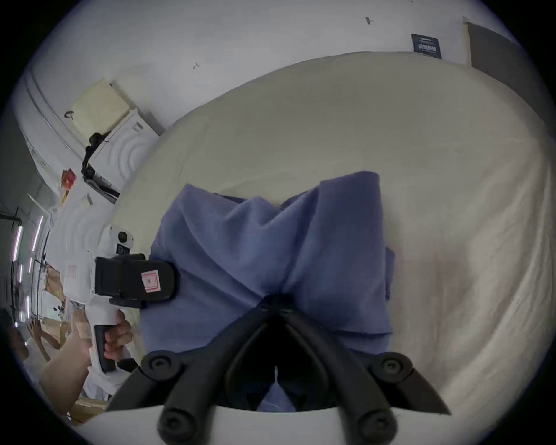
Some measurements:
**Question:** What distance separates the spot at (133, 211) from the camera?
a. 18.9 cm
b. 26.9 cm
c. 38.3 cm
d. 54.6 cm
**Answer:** c. 38.3 cm

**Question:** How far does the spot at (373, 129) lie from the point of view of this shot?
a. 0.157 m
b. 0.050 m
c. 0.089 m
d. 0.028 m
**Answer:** a. 0.157 m

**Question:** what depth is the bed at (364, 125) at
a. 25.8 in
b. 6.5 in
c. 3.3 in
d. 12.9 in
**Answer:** b. 6.5 in

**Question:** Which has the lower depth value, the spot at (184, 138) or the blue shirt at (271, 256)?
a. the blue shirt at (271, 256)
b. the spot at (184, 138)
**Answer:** a. the blue shirt at (271, 256)

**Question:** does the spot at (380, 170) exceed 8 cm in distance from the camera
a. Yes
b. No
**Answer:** a. Yes

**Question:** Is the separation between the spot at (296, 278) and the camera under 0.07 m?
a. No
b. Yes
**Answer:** a. No

